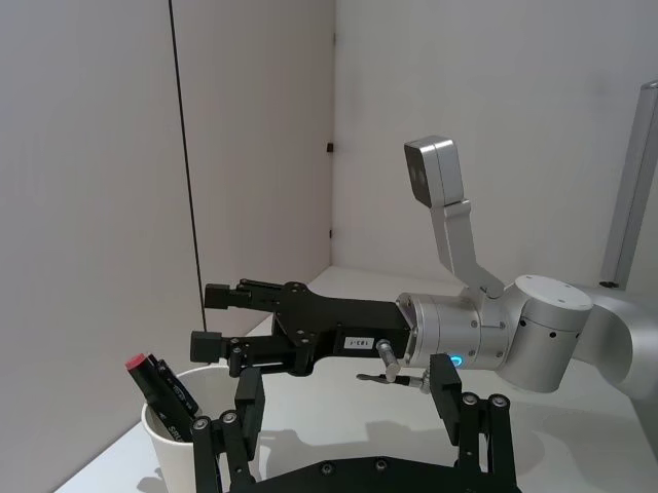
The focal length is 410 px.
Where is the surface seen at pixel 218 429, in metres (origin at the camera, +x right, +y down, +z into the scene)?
(-0.042, 0.071, 0.150)

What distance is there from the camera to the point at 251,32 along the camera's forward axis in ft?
1.774

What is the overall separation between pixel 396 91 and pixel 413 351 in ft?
1.894

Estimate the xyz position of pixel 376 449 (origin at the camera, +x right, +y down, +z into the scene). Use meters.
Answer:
(0.047, 0.212, 0.408)

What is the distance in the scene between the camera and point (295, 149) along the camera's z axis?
2.288 ft

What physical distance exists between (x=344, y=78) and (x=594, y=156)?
456 millimetres

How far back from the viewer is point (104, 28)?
0.356 meters

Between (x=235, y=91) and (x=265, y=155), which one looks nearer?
(x=235, y=91)

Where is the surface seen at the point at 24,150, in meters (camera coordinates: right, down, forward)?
(-0.235, -0.069, 0.307)

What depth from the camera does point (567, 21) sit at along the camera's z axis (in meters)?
0.618

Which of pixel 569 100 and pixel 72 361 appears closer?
pixel 72 361

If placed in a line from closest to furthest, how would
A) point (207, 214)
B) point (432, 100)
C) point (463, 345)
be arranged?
point (463, 345) → point (207, 214) → point (432, 100)

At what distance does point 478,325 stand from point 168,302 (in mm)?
339

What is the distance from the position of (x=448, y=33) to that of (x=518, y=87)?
0.150 meters

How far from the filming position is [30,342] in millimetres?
324

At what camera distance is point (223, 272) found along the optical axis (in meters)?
0.556

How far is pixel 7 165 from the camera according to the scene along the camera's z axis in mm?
298

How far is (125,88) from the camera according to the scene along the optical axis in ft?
1.257

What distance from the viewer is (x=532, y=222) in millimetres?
727

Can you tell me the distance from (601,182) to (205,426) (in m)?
0.736

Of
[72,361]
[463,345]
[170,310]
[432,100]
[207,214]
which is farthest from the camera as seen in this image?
[432,100]

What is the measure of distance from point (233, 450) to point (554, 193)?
716mm
